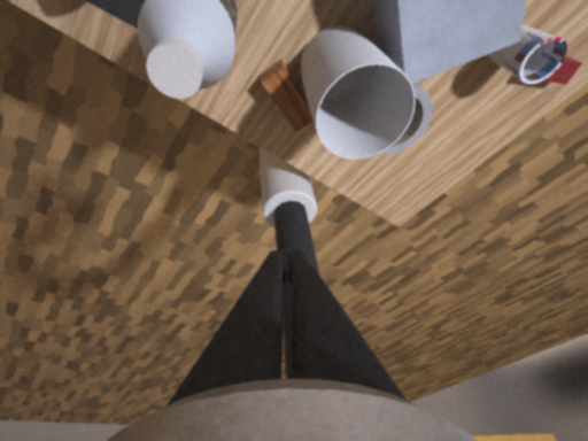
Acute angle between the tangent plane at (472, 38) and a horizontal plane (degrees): 0°
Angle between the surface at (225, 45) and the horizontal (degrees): 63°
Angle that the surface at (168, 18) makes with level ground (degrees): 63°
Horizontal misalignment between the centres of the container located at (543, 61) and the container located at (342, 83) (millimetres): 213 mm
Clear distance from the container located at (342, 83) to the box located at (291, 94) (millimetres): 6 mm
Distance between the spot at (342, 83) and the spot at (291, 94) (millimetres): 73 mm
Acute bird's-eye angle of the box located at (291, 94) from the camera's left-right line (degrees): 58°
